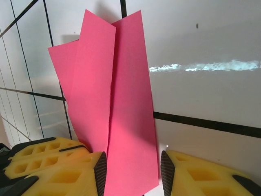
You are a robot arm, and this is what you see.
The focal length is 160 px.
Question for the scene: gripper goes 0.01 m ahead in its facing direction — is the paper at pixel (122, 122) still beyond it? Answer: Yes.
